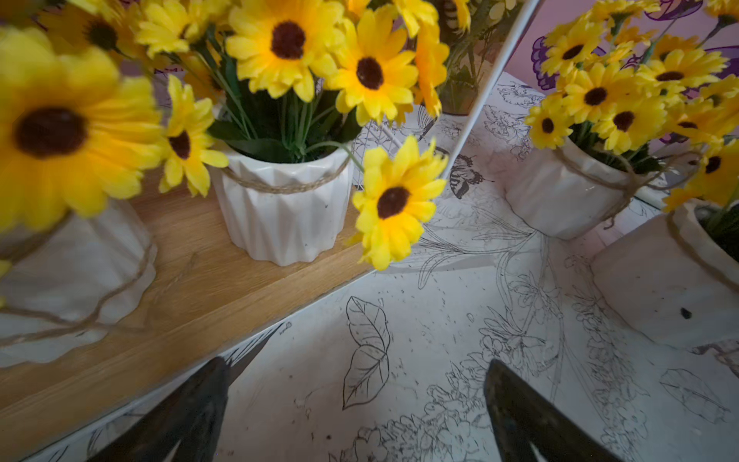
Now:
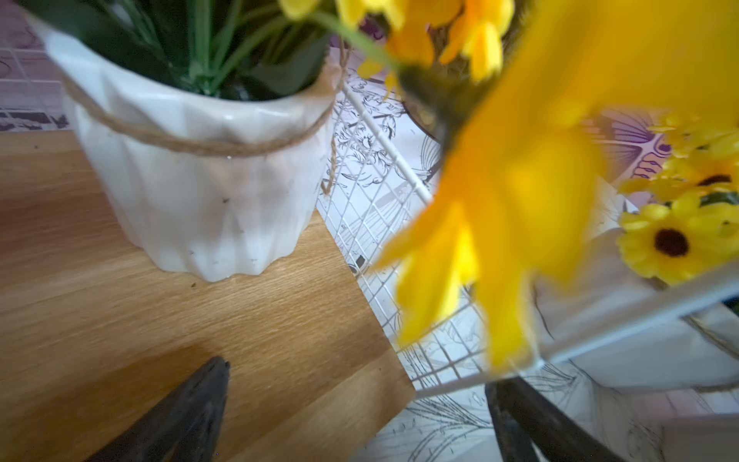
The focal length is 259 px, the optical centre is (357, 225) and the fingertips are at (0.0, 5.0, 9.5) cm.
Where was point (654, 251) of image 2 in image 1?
[543, 132]
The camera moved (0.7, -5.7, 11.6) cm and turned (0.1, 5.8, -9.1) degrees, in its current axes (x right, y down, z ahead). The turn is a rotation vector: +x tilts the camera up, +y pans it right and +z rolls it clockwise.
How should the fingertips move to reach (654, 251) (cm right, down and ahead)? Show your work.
Match in image 1: (543, 132)
Lens distortion: small
Without the rotation = (543, 132) rotated by (-0.1, -5.8, 9.1) degrees = (517, 165)
Disparity in x = 517 − 654 = -137 px
Pixels from centre = 517 − 357 = 160 px
Depth = (focal length × move right − pixels from centre × move ahead) ÷ disparity = (259 × 0.7 − 160 × 11.6) ÷ (-137) = (181.3 − 1856) ÷ (-137) = -1674.7 ÷ (-137) = 12.2 cm
Right of the camera = (x − centre x) × depth ÷ focal length = (654 − 357) × 12.2 ÷ 259 = 14.0 cm
Down from the camera = (y − centre y) × depth ÷ focal length = (251 − 225) × 12.2 ÷ 259 = 1.2 cm
From the fingertips = (right, down, depth) − fingertips = (14.0, 1.2, 12.2) − (0.0, 5.0, 9.5) = (14.0, -3.8, 2.7) cm
Between the fingers? no
